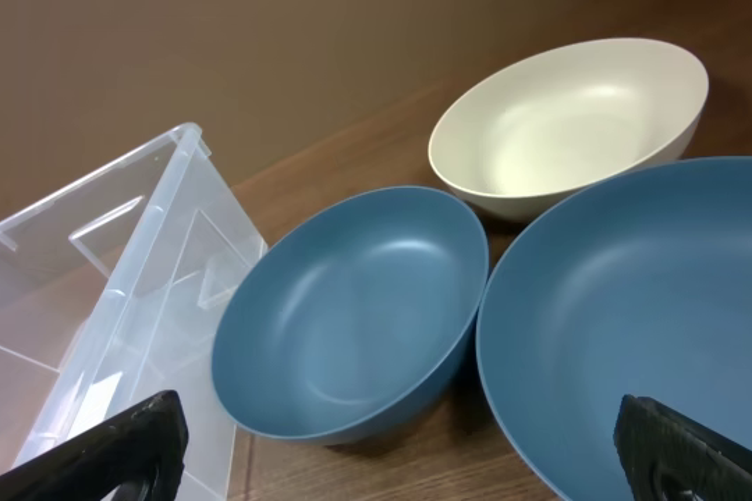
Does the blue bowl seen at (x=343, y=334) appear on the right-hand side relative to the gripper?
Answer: no
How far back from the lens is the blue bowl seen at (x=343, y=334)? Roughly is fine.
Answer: approximately 13 inches
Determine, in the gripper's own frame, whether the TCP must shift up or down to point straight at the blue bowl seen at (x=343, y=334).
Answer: down
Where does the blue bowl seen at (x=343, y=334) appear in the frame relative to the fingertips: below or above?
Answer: above
